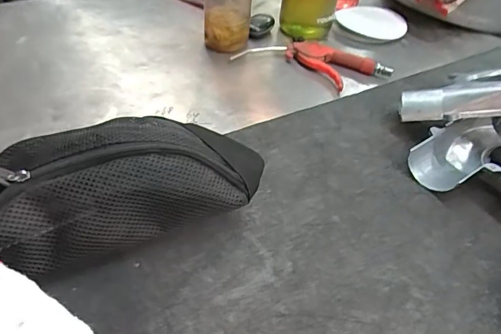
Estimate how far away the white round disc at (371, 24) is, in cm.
70.6
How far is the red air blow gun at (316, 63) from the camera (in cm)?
59.3
